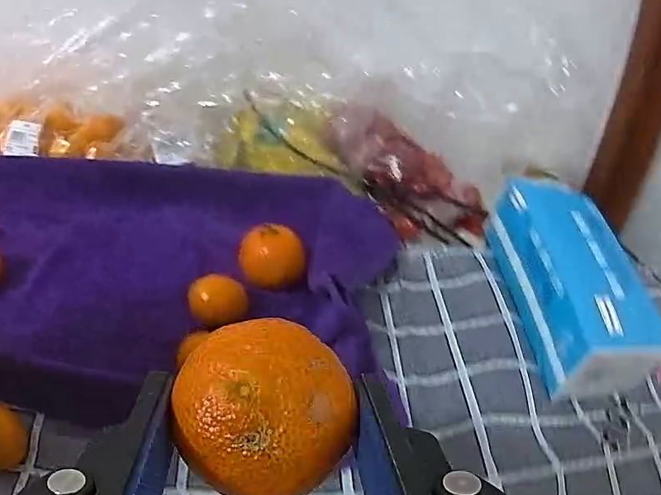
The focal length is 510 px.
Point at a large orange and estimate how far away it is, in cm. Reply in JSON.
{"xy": [261, 397], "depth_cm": 9.9}
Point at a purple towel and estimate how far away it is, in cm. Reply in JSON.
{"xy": [105, 244], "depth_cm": 37.2}
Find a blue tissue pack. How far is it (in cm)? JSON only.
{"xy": [596, 334], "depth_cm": 25.0}
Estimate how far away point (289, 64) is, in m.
0.419
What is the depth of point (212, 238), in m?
0.383
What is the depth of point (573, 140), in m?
0.522
